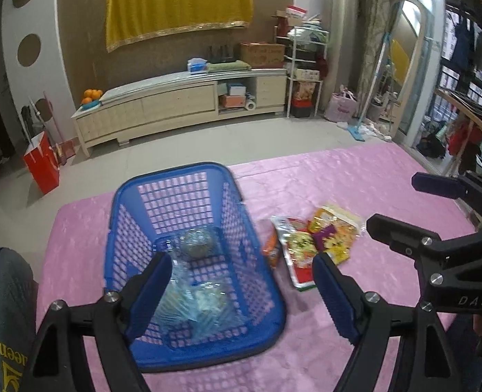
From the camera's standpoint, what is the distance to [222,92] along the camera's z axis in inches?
58.21

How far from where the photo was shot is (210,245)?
0.343 meters

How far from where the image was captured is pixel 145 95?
124.1 centimetres

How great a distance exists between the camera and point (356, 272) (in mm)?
314

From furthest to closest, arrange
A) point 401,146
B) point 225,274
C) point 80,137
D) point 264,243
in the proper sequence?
point 401,146, point 80,137, point 264,243, point 225,274

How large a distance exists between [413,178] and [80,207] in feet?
2.066

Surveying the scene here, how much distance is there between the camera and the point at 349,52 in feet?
4.490

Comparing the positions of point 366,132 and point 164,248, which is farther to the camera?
point 366,132

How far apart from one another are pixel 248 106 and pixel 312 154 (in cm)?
119.3

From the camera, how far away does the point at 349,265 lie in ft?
1.069

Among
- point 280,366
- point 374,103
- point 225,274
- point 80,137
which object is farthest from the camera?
point 374,103

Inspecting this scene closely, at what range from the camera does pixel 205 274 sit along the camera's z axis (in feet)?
1.060

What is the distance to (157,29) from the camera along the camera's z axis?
1.118 m

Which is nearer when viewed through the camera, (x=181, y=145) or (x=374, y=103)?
(x=181, y=145)

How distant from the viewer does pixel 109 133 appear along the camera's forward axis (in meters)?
1.312

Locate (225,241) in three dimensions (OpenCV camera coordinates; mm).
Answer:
(-28, 79, 362)

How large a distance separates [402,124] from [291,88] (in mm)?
1152

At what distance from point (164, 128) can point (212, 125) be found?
0.376 meters

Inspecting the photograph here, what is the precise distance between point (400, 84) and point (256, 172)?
308.1 centimetres

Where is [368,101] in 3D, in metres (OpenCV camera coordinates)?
(1.178, -0.874, 1.540)

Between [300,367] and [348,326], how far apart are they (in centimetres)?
24.2

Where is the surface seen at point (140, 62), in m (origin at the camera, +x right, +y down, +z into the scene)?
(-0.815, -1.087, 1.325)

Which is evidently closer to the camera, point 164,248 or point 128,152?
point 164,248
